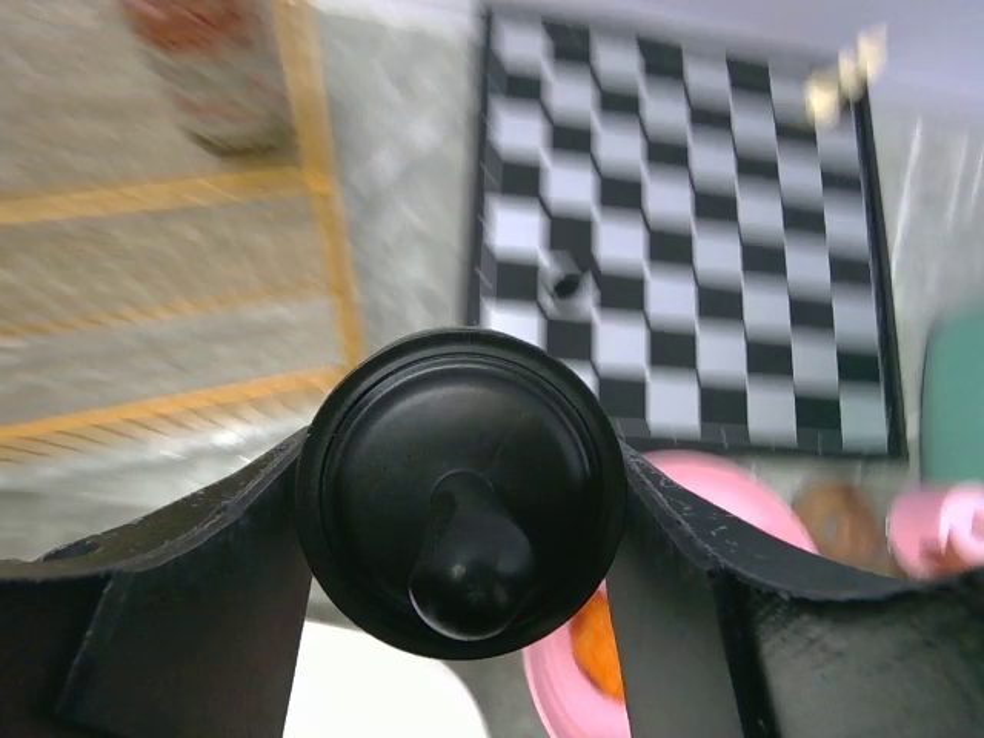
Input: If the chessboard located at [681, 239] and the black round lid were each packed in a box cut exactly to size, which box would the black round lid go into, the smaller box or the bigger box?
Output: The smaller box
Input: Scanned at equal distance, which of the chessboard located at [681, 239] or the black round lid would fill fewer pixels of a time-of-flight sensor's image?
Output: The black round lid
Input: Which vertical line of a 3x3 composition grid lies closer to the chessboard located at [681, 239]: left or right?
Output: Right
